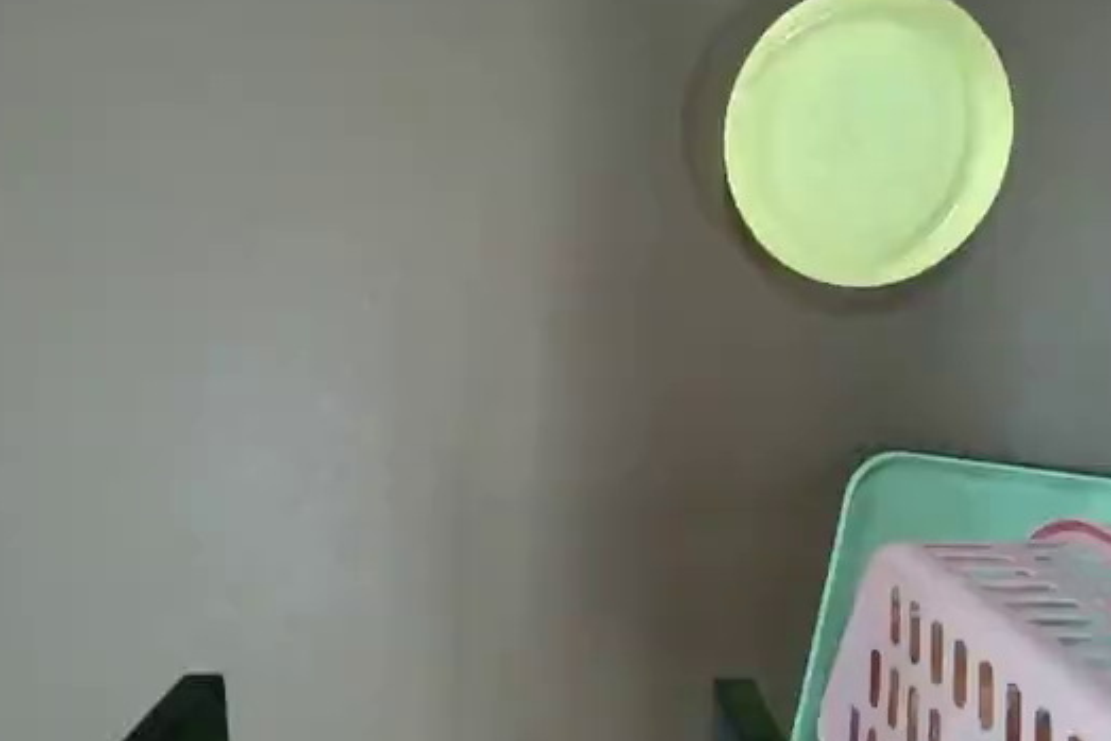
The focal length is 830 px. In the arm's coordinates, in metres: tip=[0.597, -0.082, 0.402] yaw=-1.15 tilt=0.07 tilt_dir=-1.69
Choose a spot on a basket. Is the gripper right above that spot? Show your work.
Basket: pixel (1024, 691)
Spot straight below the gripper: (479, 402)
Offset right in the picture: about 0.206 m
Offset up in the picture: about -0.077 m
Picture right, in the arm's axes = (cos(yaw), sin(yaw)) = (cos(-1.15), sin(-1.15)) = (0.408, -0.913)
Picture up, in the arm's axes = (-sin(yaw), cos(yaw)) = (0.913, 0.408)
Move = offset right * picture right + offset up * picture up = 0.206 * (0.408, -0.913) + (-0.077) * (0.913, 0.408) = (0.014, -0.219) m
New position = tip + move = (0.597, -0.082) + (0.014, -0.219) = (0.611, -0.301) m
Length of the move = sqrt(0.014^2 + (-0.219)^2) = 0.219 m
Lined up (within 0.02 m)? 0.219 >= 0.02, so no
